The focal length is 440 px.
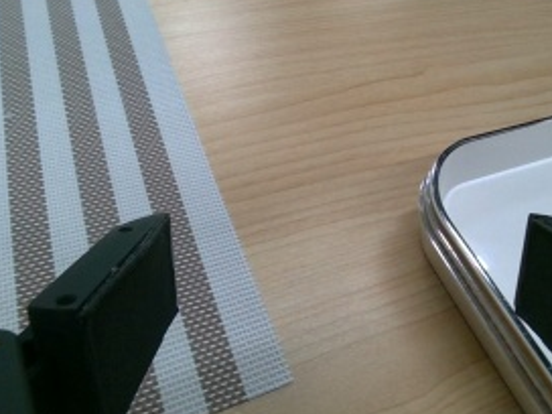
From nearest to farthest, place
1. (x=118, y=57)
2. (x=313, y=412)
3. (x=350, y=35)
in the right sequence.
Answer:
(x=313, y=412)
(x=118, y=57)
(x=350, y=35)

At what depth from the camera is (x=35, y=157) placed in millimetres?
173

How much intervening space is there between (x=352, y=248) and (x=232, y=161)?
6.0cm

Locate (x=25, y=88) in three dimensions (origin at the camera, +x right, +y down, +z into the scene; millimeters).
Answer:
(-106, -50, 194)

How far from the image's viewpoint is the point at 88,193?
0.166 m

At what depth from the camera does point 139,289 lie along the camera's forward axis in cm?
8.2

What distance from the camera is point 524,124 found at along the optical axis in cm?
16.4

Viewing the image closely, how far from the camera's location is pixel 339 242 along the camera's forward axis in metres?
0.163

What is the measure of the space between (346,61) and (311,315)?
5.56 inches

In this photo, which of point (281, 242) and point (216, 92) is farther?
point (216, 92)

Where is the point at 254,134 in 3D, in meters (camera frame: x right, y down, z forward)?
(-0.009, -0.031, 0.191)

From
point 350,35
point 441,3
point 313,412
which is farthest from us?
point 441,3

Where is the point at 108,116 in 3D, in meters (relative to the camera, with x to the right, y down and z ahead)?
(-0.069, -0.037, 0.189)

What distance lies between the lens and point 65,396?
68mm

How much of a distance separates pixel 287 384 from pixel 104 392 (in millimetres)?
73

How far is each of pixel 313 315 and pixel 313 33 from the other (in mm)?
161

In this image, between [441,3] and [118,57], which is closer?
[118,57]

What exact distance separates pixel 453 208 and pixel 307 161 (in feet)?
0.203

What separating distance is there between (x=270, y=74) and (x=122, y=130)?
0.075 metres

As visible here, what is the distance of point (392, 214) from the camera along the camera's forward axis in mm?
173

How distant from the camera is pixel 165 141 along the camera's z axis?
184 millimetres

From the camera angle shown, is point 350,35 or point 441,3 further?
point 441,3

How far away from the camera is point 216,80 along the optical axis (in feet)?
0.687
